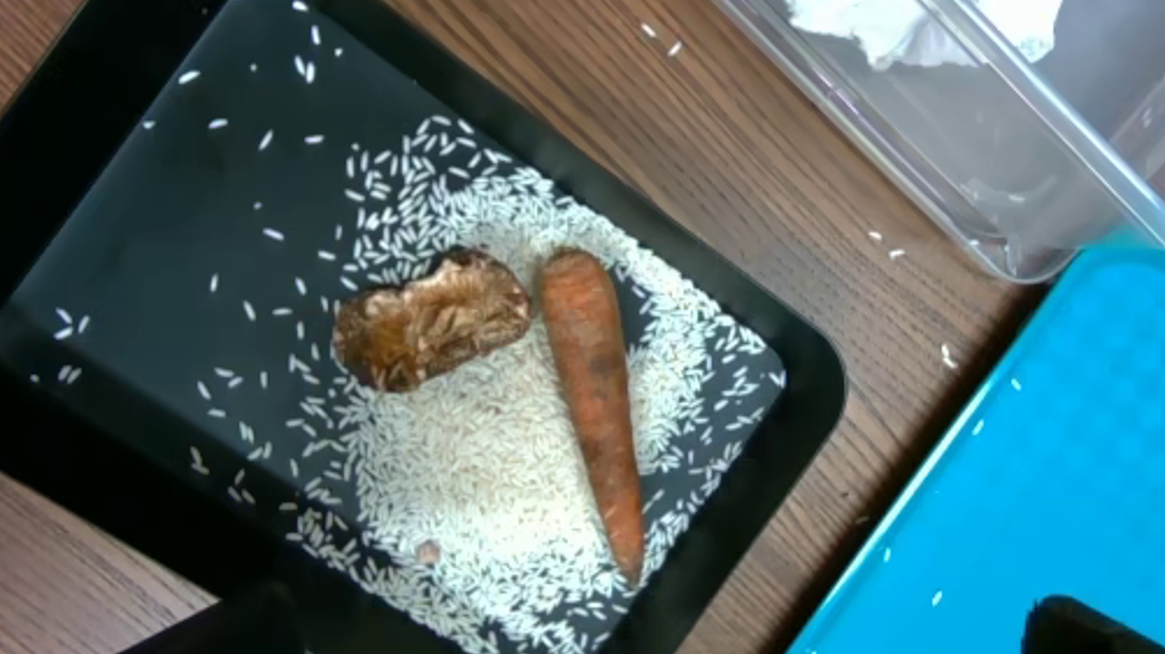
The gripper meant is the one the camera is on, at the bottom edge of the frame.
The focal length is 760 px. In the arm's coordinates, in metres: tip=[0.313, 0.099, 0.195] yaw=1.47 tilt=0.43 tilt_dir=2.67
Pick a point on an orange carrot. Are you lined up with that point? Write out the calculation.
Orange carrot: at (596, 413)
Going straight down, the gripper lands at: (581, 424)
Error right in the image ≈ 0.006 m
Error up in the image ≈ 0.005 m
Image right, in the arm's axes = (cos(yaw), sin(yaw)) = (cos(1.47), sin(1.47)) = (0.101, 0.995)
Image up, in the arm's axes = (-sin(yaw), cos(yaw)) = (-0.995, 0.101)
Move = error right * image right + error up * image up = 0.006 * (0.101, 0.995) + 0.005 * (-0.995, 0.101) = (-0.004, 0.006) m
Target = tip + move = (0.313, 0.099) + (-0.004, 0.006) = (0.309, 0.105) m
Length of the move = sqrt((-0.004)^2 + 0.006^2) = 0.007 m
Lined up (within 0.02 m)? 0.007 < 0.02, so yes
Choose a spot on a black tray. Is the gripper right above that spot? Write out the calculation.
Black tray: at (131, 196)
Going straight down, the gripper lands at: (581, 424)
Error right in the image ≈ -0.156 m
Error up in the image ≈ 0.079 m
Image right, in the arm's axes = (cos(yaw), sin(yaw)) = (cos(1.47), sin(1.47)) = (0.101, 0.995)
Image up, in the arm's axes = (-sin(yaw), cos(yaw)) = (-0.995, 0.101)
Move = error right * image right + error up * image up = -0.156 * (0.101, 0.995) + 0.079 * (-0.995, 0.101) = (-0.094, -0.147) m
Target = tip + move = (0.313, 0.099) + (-0.094, -0.147) = (0.219, -0.048) m
Length of the move = sqrt((-0.094)^2 + (-0.147)^2) = 0.174 m
Lined up (within 0.02 m)? 0.174 >= 0.02, so no
